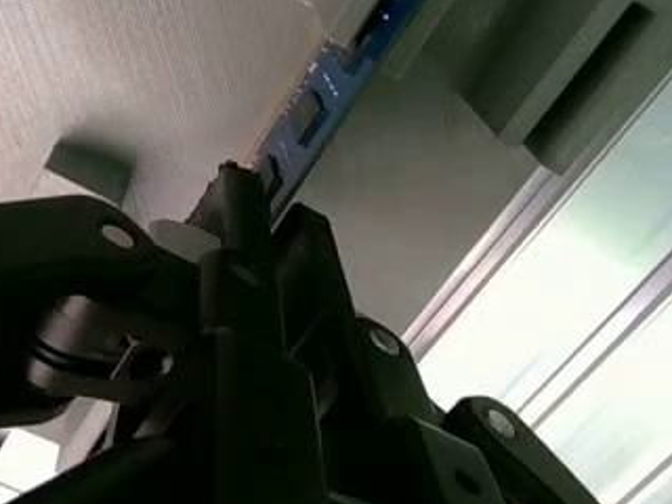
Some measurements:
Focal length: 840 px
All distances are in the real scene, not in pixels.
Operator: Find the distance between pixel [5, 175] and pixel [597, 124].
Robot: Roughly 11.4 centimeters in a straight line.
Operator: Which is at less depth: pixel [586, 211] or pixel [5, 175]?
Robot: Closer: pixel [5, 175]
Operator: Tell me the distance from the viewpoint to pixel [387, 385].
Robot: Close to 11.7 centimeters.
